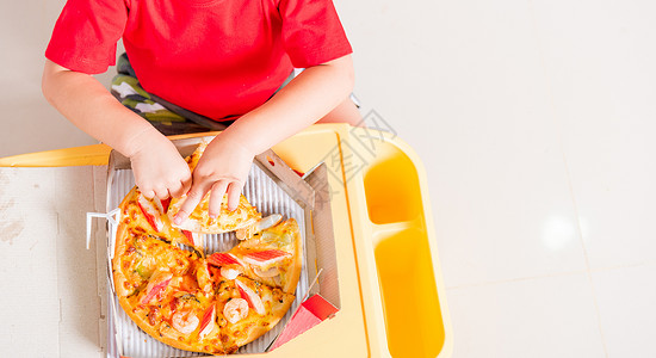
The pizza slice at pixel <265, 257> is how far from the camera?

Roughly 80.7 cm

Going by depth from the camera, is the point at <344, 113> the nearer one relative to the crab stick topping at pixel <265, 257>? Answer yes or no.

No

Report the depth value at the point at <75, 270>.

Roughly 84.3 cm

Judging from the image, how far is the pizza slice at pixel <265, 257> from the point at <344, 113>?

Roughly 31.3 cm

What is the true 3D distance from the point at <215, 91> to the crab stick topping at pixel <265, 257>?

Roughly 26.6 cm

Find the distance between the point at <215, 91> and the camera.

Roughly 94.5 cm

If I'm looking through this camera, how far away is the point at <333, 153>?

Roughly 90.1 cm

